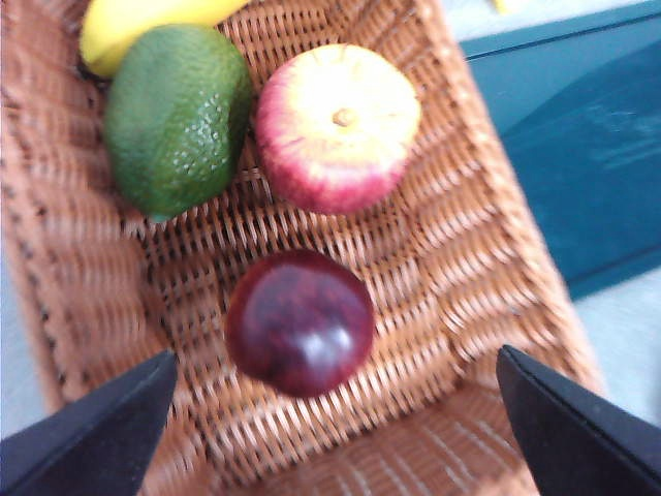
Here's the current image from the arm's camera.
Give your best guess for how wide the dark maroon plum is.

0.057 m.

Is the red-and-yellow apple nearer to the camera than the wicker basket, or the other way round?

The red-and-yellow apple.

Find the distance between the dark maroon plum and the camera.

0.170 m.

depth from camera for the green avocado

0.186 m.

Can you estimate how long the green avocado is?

0.082 m.

